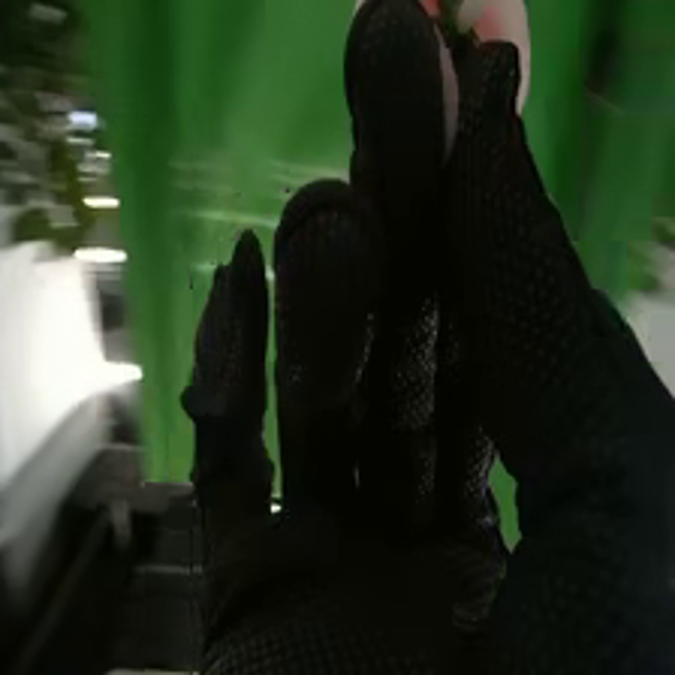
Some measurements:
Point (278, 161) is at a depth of 1.10 meters.
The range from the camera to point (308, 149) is 1.10 meters.
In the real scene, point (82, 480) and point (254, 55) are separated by 3.18 meters, point to point.
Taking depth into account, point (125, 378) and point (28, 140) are 1.43 meters apart.
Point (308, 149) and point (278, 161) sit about 0.10 meters from each other.
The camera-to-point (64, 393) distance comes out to 2.87 meters.
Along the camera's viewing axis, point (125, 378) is 3.25 meters out.
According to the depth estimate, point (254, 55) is 1.02 meters from the camera.
